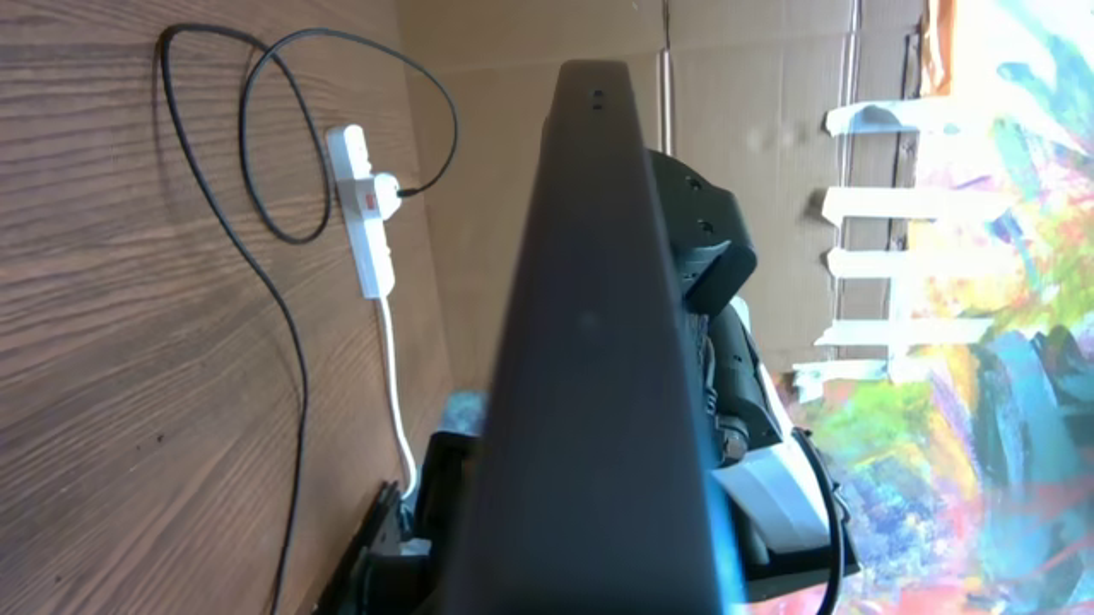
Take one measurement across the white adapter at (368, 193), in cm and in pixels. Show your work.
True span ≈ 20.6 cm
Edges: (352, 125), (392, 289)
Span in the image = √((392 − 352)² + (289 − 125)²) = 169 px
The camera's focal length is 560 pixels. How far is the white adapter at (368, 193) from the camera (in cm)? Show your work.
Depth = focal length × true span / span in the image = 560 × 20.6 / 169 = 68.3 cm
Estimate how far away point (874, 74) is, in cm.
90.9
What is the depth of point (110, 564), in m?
0.31
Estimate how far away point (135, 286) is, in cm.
33.9
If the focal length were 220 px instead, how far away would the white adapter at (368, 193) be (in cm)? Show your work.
Depth = focal length × true span / span in the image = 220 × 20.6 / 169 = 26.8 cm
